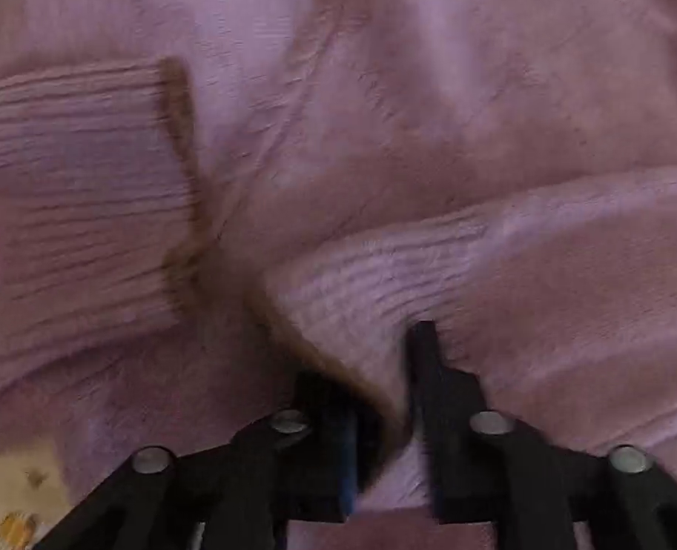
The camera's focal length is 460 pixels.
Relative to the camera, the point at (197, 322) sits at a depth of 11 centimetres.
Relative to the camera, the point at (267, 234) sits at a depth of 11 centimetres.
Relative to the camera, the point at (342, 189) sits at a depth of 12 centimetres.
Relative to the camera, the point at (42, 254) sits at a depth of 9 centimetres.
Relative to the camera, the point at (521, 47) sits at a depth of 13 centimetres.
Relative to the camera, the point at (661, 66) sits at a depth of 15 centimetres.
